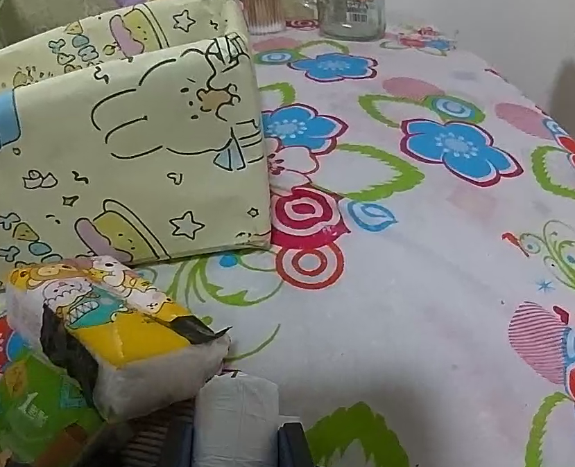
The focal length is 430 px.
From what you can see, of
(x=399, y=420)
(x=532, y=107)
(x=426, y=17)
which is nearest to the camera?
(x=399, y=420)

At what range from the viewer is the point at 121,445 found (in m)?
0.109

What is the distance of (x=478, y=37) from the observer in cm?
60.7

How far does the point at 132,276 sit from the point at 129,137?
0.167ft

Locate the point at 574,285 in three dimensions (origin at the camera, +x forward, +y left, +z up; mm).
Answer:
(173, -140, -16)

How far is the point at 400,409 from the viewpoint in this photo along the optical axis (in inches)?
5.27

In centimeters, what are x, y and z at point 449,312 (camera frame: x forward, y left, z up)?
(16.4, -6.7, -3.0)

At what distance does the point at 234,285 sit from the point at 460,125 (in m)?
0.214

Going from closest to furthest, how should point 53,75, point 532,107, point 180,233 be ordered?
point 180,233 < point 53,75 < point 532,107

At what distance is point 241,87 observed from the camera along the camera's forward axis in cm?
14.3

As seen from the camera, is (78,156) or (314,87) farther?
(314,87)

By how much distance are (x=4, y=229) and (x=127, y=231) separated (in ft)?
0.190

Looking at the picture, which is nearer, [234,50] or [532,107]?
[234,50]

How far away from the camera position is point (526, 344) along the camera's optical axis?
0.150 m

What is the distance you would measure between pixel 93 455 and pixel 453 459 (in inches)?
4.52

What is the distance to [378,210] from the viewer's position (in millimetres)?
215

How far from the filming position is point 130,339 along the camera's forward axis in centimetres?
11.4

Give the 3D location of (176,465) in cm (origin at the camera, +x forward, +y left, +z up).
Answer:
(8.6, 2.5, -5.4)

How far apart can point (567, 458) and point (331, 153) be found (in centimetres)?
20.6

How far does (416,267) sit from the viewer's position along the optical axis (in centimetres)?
18.4

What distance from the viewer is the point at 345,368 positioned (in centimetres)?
14.7

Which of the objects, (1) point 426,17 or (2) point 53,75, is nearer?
(2) point 53,75
